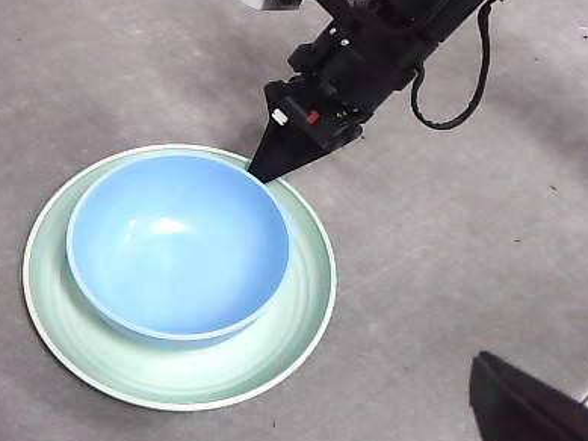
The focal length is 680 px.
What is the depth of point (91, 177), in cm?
49.5
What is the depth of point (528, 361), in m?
0.470
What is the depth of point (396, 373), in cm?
44.8
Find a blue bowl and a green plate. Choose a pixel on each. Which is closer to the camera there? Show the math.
Blue bowl: at (176, 239), depth ≈ 47.8 cm
Green plate: at (156, 376), depth ≈ 41.0 cm
Compare the depths: 41.0 < 47.8
Closer to the camera: green plate
